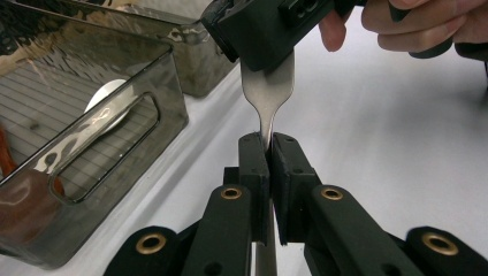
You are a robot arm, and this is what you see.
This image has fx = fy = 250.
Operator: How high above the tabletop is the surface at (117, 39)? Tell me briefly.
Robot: Its height is 2.6 inches.
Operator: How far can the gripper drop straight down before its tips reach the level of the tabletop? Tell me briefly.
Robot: The tips are 3.2 inches up.
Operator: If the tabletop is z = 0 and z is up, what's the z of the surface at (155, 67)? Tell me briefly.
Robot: Its height is 2.9 inches.
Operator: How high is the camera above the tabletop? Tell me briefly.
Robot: The camera is at 6.8 inches.
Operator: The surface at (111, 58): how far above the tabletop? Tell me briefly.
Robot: Its height is 1.8 inches.
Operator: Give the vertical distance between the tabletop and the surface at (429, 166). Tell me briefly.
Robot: Its height is 0.0 inches.
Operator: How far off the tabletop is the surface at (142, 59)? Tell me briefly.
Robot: It's 2.1 inches up.
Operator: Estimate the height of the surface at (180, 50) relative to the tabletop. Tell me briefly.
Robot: Its height is 2.2 inches.
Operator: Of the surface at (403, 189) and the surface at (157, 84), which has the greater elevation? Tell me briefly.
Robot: It's the surface at (157, 84).
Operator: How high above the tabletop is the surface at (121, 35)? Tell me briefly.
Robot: Its height is 2.8 inches.
